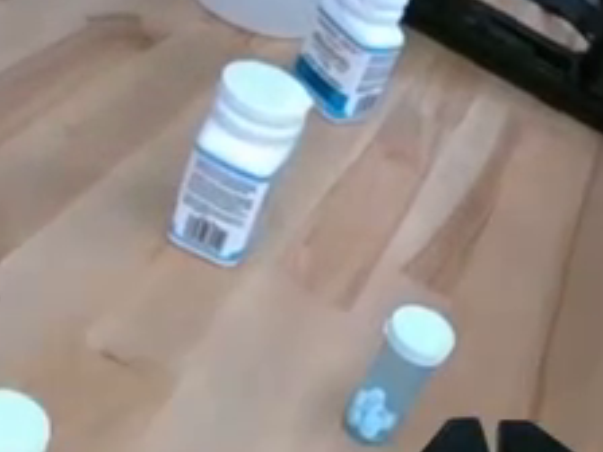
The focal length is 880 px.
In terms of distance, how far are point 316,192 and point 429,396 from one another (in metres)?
0.143

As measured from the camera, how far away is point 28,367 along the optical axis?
13.54 inches

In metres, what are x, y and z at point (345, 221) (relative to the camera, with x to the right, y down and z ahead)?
(0.025, -0.002, 0.478)

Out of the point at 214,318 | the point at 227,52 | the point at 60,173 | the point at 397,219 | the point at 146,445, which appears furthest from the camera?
the point at 227,52

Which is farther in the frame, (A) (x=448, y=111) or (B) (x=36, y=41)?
(A) (x=448, y=111)

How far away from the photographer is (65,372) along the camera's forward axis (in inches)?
13.65

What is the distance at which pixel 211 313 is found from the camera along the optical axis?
395 millimetres

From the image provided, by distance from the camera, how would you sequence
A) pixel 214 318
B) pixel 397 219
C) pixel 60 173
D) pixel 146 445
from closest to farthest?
pixel 146 445
pixel 214 318
pixel 60 173
pixel 397 219

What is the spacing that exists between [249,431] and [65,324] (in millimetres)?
85

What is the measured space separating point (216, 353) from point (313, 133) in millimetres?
198

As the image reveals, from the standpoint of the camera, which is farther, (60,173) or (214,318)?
(60,173)

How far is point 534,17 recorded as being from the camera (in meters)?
0.777

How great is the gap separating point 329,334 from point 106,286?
0.329 ft

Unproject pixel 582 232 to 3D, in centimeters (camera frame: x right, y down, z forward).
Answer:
(18.3, 0.4, 55.4)

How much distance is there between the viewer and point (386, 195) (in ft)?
1.678

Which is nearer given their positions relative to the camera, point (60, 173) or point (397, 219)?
point (60, 173)

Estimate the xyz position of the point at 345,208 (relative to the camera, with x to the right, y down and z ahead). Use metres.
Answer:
(0.026, -0.009, 0.489)

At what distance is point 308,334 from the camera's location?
403 millimetres

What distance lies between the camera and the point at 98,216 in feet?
1.378

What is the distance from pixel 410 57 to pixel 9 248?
14.33 inches

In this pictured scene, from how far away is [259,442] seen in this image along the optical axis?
1.144ft

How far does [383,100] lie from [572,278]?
0.580 ft

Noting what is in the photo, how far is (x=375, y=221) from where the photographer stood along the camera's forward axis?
0.488 metres
